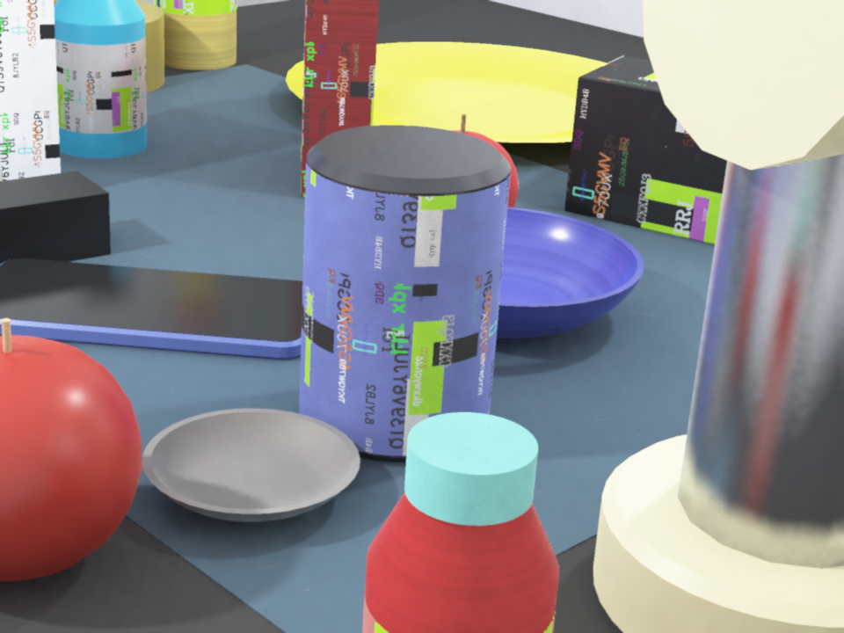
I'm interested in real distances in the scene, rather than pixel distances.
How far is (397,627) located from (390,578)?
0.037 feet

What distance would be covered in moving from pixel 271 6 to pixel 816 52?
990 mm

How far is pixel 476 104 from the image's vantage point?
1.000m

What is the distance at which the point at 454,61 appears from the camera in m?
1.085

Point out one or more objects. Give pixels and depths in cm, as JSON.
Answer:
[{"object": "bowl", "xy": [251, 463], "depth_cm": 51.9}, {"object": "can", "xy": [400, 280], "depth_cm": 50.1}]

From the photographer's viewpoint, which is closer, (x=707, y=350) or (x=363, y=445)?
(x=707, y=350)

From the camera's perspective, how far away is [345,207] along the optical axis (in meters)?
0.498

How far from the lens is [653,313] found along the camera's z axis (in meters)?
0.681

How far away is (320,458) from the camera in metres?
0.521

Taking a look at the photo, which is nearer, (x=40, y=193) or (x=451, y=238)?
(x=451, y=238)

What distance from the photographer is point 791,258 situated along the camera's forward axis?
0.390m

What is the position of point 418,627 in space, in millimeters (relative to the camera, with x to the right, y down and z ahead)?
(-1, 70, 327)

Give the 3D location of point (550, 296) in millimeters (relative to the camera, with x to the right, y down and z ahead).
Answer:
(61, -9, 682)

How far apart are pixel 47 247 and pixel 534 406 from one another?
0.843 feet

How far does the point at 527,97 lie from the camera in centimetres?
102.6

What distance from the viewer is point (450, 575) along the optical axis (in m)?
0.324

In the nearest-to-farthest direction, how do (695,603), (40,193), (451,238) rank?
(695,603) < (451,238) < (40,193)

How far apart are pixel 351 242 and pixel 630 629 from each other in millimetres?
163
